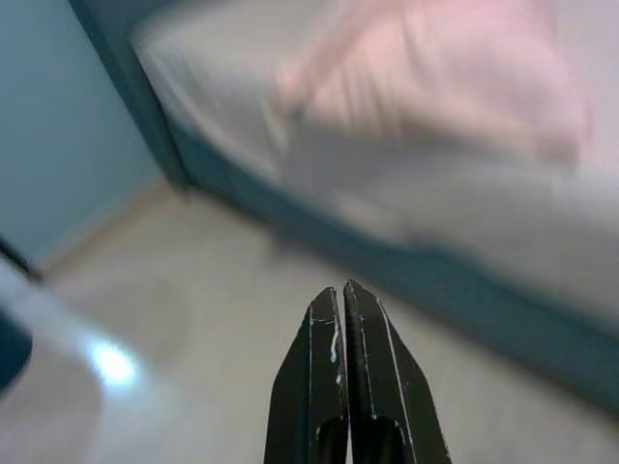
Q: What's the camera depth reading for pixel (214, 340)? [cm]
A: 83.9
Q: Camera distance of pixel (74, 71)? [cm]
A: 86.9
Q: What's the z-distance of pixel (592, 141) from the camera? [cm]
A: 43.8
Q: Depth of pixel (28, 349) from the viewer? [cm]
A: 85.8
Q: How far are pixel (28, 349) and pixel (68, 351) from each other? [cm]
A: 8.5
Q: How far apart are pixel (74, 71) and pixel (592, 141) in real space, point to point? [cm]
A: 97.6
